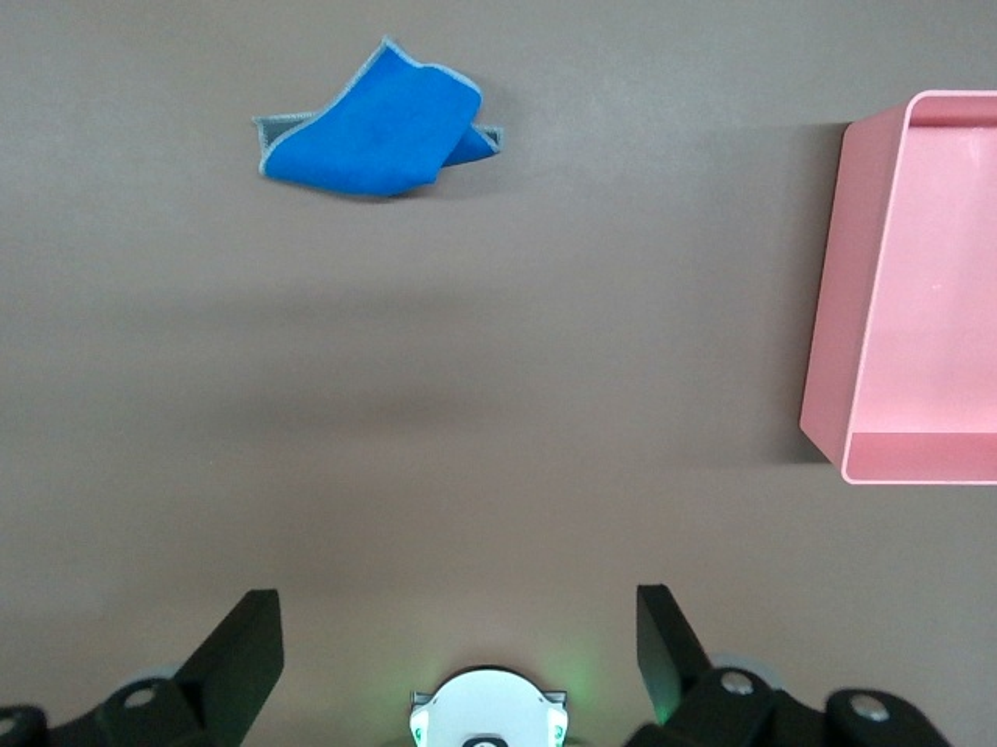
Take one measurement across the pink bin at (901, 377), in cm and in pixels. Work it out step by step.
Real size ≈ 31.5 cm
Opposite edges: (898, 108), (898, 483)
Apparent size = 483 − 108 = 375 px
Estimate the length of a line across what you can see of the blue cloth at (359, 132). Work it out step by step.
Real size ≈ 19.7 cm
Opposite edges: (267, 175), (471, 81)
Apparent size = √((471 − 267)² + (175 − 81)²) = 225 px
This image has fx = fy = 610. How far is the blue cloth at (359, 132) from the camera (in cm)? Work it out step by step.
Distance from the camera = focal length × real size / apparent size = 610 × 19.7 / 225 = 53.4 cm
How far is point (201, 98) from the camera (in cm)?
53.8
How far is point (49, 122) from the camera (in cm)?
54.3
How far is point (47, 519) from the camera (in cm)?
65.7
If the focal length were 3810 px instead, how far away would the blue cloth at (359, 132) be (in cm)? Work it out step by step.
Distance from the camera = focal length × real size / apparent size = 3810 × 19.7 / 225 = 333.6 cm
